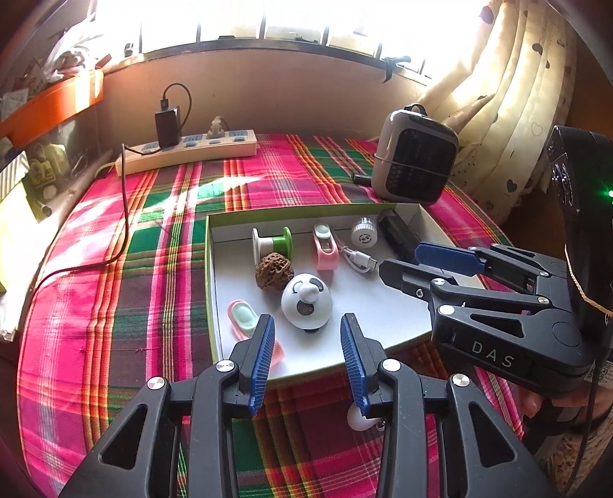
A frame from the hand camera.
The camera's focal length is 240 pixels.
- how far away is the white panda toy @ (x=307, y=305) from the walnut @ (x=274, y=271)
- Roughly 3.5 cm
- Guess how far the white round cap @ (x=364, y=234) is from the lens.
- Roughly 22.7 cm
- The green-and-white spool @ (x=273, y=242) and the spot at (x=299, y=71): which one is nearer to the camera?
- The green-and-white spool @ (x=273, y=242)
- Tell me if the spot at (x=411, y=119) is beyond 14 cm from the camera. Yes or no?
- Yes
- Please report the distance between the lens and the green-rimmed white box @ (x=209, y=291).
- Roughly 14.8 cm
